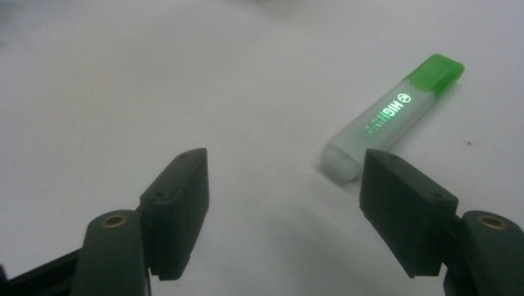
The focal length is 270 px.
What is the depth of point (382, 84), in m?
0.190
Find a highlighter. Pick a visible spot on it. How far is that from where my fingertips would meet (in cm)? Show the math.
Where the fingertips would meet: at (282, 163), depth ≈ 11.2 cm
Highlighter: at (388, 120), depth ≈ 15.9 cm
Forward = object depth - fingertip depth = 15.9 - 11.2 = 4.7 cm
Right of the fingertips ≈ 6.7 cm
Down from the fingertips ≈ -2.3 cm
Distance = √(forward² + right² + down²) = √(4.7² + 6.7² + (-2.3)²) = 8.5 cm
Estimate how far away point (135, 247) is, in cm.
5.6
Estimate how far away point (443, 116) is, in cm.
17.2
